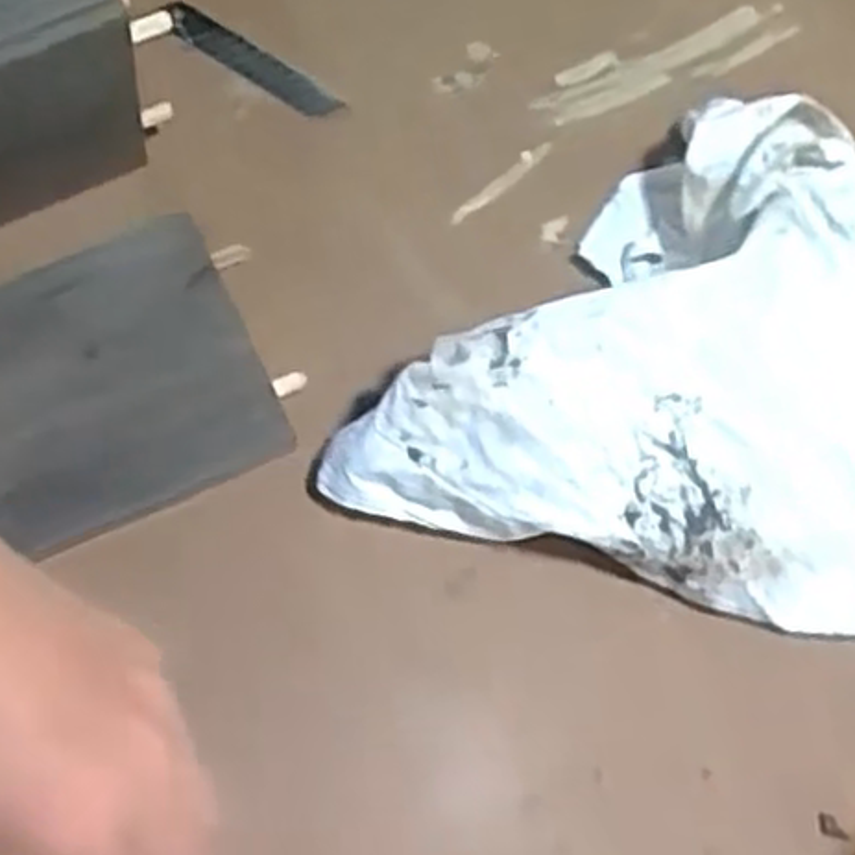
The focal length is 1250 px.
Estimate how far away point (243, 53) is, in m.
0.575
